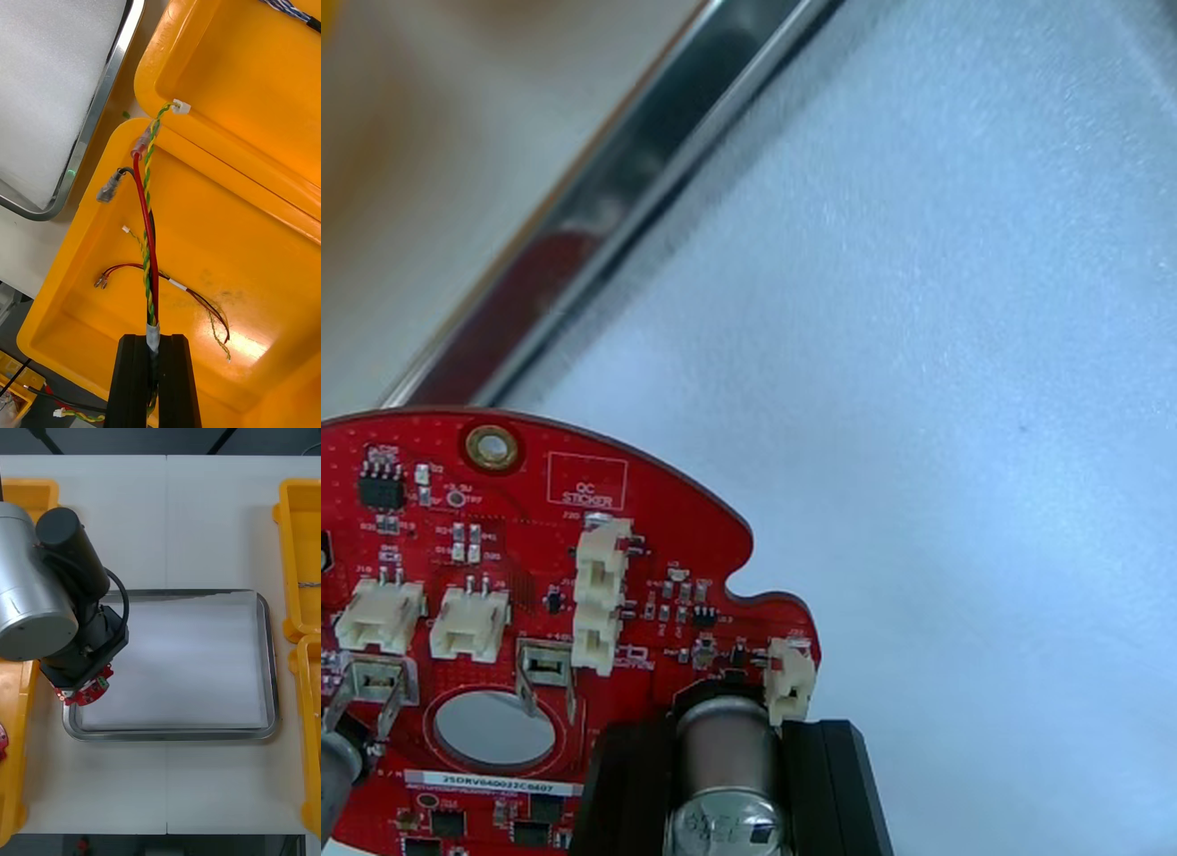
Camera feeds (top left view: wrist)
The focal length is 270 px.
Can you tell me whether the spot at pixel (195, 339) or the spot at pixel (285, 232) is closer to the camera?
the spot at pixel (285, 232)
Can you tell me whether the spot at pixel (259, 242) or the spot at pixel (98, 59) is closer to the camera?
the spot at pixel (98, 59)
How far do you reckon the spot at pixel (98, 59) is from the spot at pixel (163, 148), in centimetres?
~11.6 cm
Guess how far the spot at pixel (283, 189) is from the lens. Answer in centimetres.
~19.4 cm
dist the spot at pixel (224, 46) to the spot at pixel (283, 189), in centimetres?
~13.3 cm
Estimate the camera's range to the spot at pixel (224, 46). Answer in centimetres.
~22.3 cm
